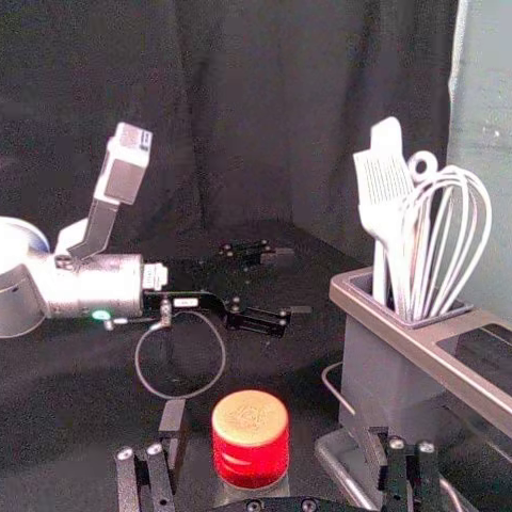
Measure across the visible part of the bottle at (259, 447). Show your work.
Real size ≈ 2.8 cm
Edge pixels: (213, 448), (288, 447)
Size in pixels = √((288 − 213)² + (448 − 447)²) = 75 px
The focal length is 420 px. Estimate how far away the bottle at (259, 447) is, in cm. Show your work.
Distance = focal length × real size ÷ size in pixels = 420 × 2.8 ÷ 75 = 15.7 cm
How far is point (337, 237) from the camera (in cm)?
92.7
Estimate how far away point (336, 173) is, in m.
0.86
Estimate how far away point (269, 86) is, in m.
0.76
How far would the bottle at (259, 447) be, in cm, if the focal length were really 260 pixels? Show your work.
Distance = focal length × real size ÷ size in pixels = 260 × 2.8 ÷ 75 = 9.7 cm
